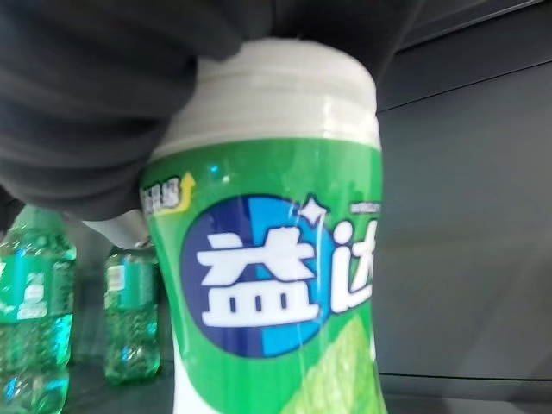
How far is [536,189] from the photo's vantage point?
24.4 centimetres

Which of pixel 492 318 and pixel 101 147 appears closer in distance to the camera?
pixel 101 147

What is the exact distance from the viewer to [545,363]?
9.12 inches

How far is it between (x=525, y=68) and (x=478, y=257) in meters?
0.18

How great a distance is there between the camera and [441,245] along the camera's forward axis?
0.28m

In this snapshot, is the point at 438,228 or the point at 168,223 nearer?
the point at 168,223

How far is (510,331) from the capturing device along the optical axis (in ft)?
0.81

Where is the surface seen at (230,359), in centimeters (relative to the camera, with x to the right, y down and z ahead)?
(-0.7, 2.9, 5.8)

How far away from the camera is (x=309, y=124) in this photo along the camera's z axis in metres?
0.06

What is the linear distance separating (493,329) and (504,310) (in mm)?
20

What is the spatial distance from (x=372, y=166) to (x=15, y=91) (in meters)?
0.07

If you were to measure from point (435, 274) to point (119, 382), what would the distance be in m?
0.36

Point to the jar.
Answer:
(276, 260)

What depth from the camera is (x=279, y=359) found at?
0.06 m

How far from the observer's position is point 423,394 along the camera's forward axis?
25.9 cm

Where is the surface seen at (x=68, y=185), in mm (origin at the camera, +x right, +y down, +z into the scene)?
(-46, -8, 65)

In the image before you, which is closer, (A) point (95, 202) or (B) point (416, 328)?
(A) point (95, 202)

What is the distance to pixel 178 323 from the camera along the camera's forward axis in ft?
0.21
